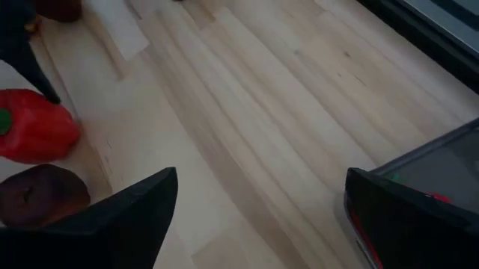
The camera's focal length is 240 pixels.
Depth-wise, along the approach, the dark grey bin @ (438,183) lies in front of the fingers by 10.5 centimeters.
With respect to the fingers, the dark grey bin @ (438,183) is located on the right.
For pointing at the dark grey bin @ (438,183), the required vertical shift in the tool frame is down.
